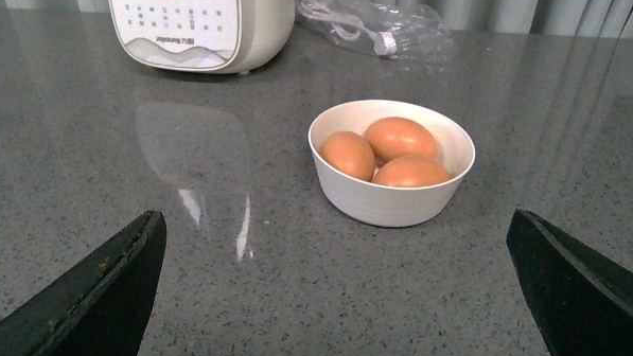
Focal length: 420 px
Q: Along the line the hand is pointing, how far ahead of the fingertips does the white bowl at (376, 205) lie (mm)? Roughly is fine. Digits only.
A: 136
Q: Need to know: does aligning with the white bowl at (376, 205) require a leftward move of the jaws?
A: No.
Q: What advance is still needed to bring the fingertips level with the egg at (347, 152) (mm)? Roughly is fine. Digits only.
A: 174
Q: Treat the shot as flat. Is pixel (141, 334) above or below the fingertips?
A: Below.
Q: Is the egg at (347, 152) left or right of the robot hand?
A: right
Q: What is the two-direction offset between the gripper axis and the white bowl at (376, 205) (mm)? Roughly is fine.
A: 45 right, 110 down
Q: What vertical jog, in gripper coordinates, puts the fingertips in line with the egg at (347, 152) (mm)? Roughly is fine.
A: 94 down
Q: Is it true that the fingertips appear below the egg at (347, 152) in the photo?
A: Yes.
